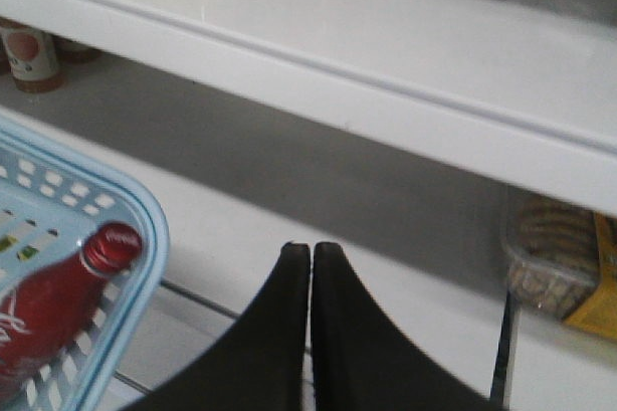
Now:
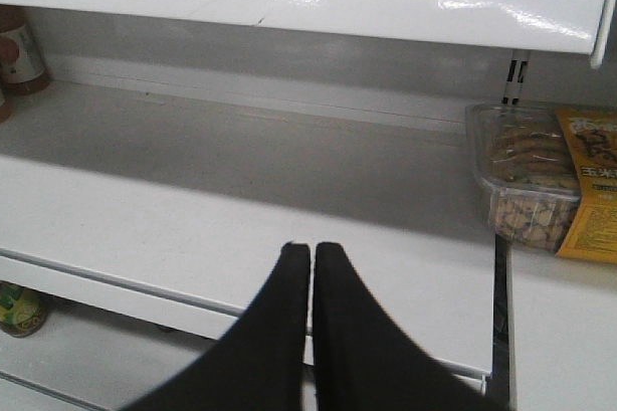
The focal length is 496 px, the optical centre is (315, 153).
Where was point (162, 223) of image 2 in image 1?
[200, 226]
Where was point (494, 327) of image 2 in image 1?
[494, 380]
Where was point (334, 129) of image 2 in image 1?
[369, 150]
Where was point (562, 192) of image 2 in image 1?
[581, 276]
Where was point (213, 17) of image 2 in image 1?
[301, 109]
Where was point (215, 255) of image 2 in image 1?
[247, 268]
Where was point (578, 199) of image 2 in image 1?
[595, 285]
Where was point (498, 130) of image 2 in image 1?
[530, 194]
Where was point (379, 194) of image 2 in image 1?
[404, 229]
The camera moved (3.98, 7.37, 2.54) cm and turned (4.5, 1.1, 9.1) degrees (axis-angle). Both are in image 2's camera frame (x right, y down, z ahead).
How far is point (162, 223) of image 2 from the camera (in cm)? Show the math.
In image 1: (200, 226)
Lens distortion: small
Without the rotation = (200, 226) rotated by (-4.5, -1.1, -9.1) degrees = (204, 285)
Parallax in y = 285 - 223 = 62 px
Pixels from centre = 285 - 153 = 132 px
Depth = (focal length * move down - pixels from centre * move ahead) / parallax = (496 * 7.37 - 132 * 2.54) / 62 = (3655.52 - 335.28) / 62 = 3320.24 / 62 = 53.6 cm
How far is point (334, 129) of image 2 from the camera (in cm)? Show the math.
In image 1: (369, 150)
Lens distortion: small
Without the rotation = (369, 150) rotated by (-4.5, -1.1, -9.1) degrees = (361, 181)
Parallax in y = 181 - 129 = 52 px
Pixels from centre = 181 - 153 = 28 px
Depth = (focal length * move down - pixels from centre * move ahead) / parallax = (496 * 7.37 - 28 * 2.54) / 52 = (3655.52 - 71.12) / 52 = 3584.4 / 52 = 68.9 cm
